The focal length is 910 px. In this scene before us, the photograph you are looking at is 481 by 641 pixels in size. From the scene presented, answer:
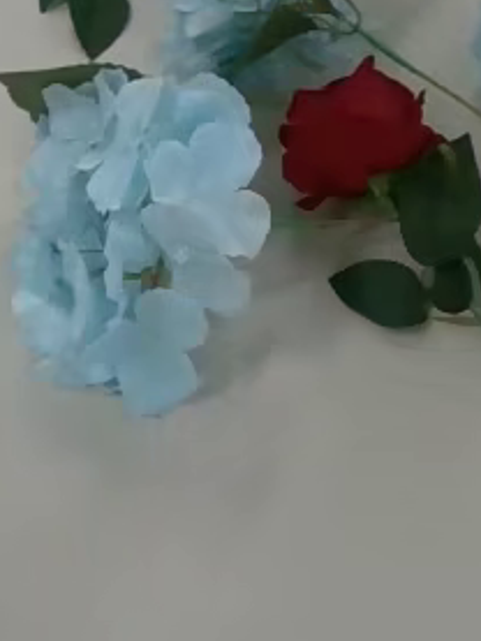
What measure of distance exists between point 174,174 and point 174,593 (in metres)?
0.182

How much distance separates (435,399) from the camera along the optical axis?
444 mm

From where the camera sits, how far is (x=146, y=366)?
0.430 m

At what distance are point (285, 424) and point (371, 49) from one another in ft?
0.885

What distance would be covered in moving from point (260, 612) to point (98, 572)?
0.241 ft

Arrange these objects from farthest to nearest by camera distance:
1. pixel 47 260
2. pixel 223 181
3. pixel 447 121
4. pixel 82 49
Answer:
pixel 82 49
pixel 447 121
pixel 47 260
pixel 223 181

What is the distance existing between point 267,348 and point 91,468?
0.341ft

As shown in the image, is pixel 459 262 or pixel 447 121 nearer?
pixel 459 262

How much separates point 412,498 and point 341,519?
0.035m

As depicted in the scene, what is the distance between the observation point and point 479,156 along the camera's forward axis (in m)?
0.523

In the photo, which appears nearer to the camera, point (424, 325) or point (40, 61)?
point (424, 325)

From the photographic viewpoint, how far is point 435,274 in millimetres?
467

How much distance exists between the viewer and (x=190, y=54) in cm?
52.4

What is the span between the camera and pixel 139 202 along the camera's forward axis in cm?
39.8

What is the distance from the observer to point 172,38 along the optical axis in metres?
0.590

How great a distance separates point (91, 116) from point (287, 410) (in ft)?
0.555

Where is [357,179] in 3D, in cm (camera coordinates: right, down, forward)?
(6.1, -7.4, 46.8)

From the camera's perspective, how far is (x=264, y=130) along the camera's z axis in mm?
544

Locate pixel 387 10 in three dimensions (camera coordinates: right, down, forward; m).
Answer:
(0.099, -0.209, 0.595)

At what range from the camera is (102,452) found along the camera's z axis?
441 mm

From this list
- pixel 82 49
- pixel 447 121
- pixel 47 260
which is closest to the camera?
pixel 47 260

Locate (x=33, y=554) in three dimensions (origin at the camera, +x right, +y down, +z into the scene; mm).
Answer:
(-92, 104, 417)

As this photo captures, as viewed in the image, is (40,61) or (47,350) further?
(40,61)
